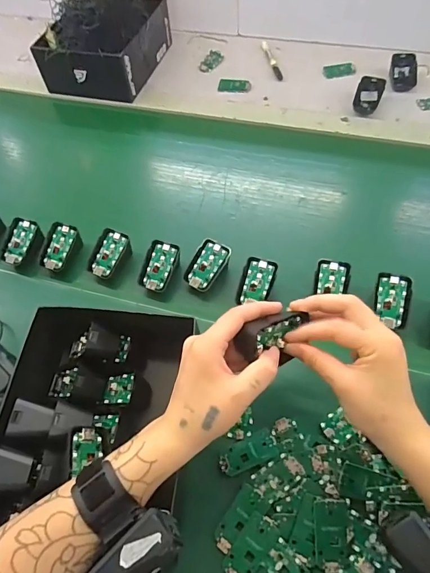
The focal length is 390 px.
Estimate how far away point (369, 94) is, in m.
0.69
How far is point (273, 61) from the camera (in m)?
0.81
